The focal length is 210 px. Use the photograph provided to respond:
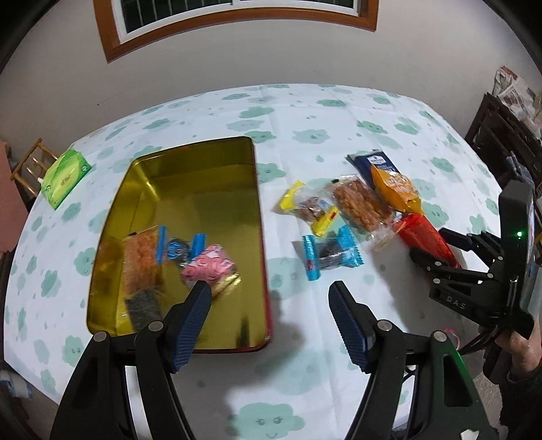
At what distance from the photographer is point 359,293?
0.611ft

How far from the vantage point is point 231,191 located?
25.9 cm

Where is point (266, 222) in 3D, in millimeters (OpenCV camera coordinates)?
(-4, -9, 233)

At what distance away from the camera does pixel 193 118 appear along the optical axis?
0.377 m

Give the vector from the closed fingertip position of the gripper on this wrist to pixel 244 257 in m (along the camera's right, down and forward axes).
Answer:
(-0.026, -0.008, 0.081)

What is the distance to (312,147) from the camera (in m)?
0.304

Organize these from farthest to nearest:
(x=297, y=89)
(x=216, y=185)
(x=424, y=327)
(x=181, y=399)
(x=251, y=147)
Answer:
(x=297, y=89), (x=216, y=185), (x=251, y=147), (x=424, y=327), (x=181, y=399)

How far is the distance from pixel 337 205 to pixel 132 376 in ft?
0.999

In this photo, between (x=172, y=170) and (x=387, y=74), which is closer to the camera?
(x=172, y=170)

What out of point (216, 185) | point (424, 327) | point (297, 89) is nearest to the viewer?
point (424, 327)

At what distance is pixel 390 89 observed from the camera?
988 mm

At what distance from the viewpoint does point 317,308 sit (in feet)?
0.594

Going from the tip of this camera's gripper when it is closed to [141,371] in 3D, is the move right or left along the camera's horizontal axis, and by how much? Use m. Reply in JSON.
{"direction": "left", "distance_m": 0.043}

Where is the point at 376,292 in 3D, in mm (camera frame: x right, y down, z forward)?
(108, 63, 185)

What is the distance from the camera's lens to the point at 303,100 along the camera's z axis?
405 millimetres

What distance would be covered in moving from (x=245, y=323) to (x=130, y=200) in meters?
0.213

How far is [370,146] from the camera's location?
309mm

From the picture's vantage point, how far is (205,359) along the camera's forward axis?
157 mm

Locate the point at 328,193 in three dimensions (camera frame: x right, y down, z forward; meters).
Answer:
(0.072, -0.045, 0.247)

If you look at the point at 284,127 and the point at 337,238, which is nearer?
the point at 337,238

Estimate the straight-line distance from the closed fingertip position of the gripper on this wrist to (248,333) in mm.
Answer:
73

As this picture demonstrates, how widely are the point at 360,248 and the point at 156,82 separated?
1.280 metres

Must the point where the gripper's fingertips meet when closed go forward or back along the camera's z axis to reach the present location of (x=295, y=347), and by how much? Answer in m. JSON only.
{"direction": "forward", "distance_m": 0.032}

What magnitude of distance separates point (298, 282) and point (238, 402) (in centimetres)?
13.0

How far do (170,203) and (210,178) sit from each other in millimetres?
64

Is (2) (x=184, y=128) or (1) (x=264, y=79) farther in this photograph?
(1) (x=264, y=79)

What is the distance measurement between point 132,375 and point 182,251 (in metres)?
0.149
